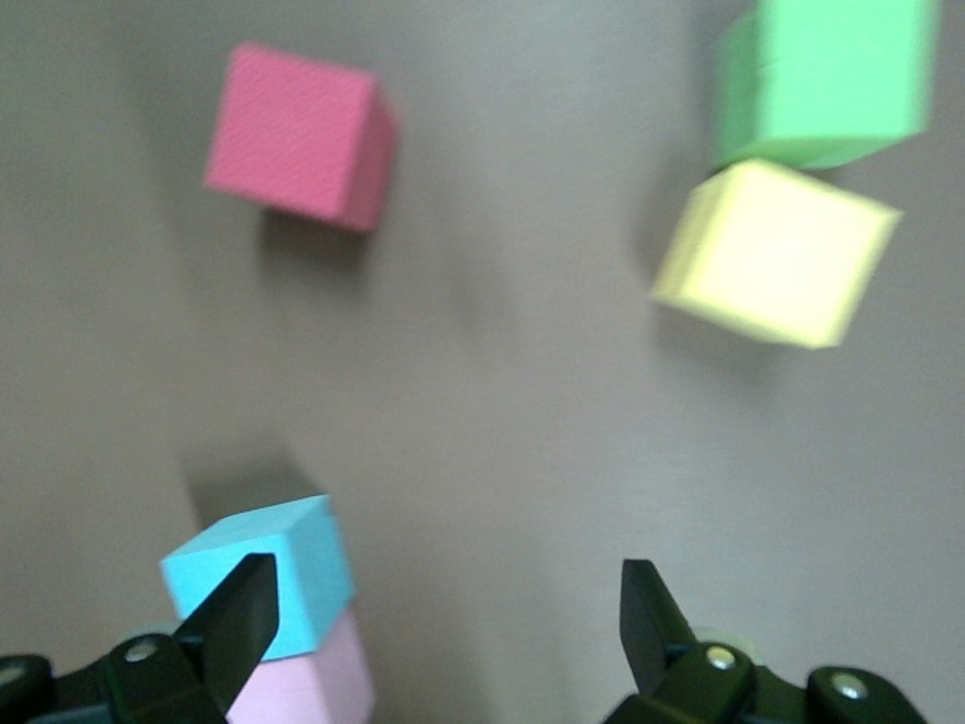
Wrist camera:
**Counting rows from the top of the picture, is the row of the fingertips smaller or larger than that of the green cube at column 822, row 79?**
Larger

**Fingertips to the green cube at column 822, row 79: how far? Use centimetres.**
23.9 cm

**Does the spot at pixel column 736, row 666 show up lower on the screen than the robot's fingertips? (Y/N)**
Y

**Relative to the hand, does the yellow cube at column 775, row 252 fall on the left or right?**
Right

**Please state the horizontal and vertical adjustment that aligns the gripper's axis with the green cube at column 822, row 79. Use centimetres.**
14.4 cm right, 17.1 cm up

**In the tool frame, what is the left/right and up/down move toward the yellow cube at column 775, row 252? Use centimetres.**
12.8 cm right, 10.3 cm up

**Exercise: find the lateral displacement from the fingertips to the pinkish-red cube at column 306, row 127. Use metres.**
0.066 m left

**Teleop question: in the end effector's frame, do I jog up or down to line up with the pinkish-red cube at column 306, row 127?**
Up

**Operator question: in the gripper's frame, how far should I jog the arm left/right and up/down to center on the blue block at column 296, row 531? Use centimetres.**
8.2 cm left, 2.6 cm down

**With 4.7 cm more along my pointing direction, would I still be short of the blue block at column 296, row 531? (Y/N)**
Y

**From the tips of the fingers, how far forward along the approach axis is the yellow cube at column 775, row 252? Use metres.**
0.083 m

